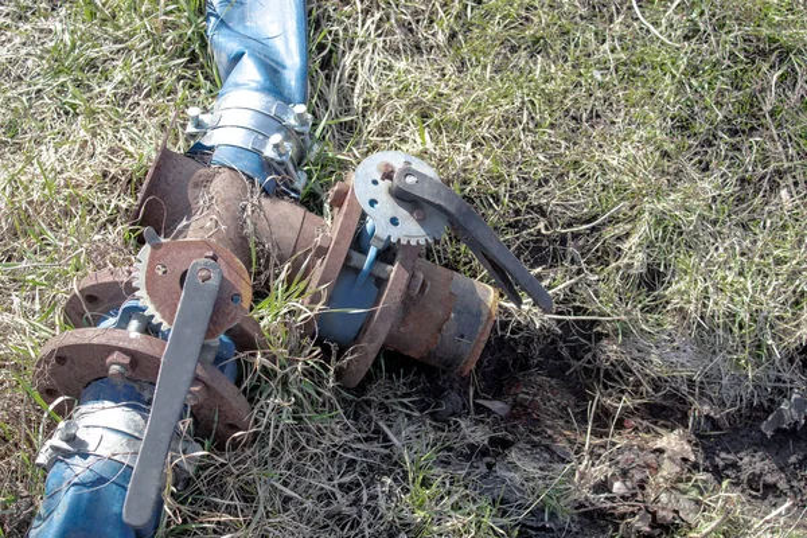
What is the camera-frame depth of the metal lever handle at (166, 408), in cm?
177.9
